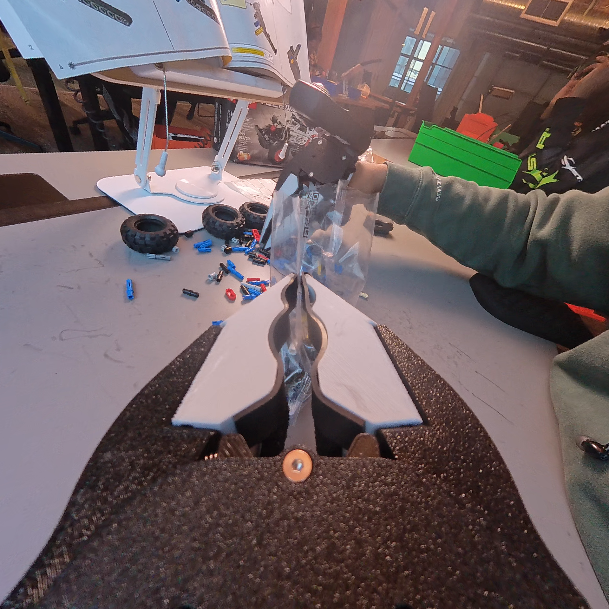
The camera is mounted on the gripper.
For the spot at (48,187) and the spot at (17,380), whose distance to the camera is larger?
spot at (48,187)
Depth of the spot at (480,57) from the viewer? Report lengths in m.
4.434
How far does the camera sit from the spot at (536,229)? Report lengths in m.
0.353
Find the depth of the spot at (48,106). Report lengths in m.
1.361
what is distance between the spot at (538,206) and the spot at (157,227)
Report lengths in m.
0.505
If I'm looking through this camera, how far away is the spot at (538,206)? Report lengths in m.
0.356
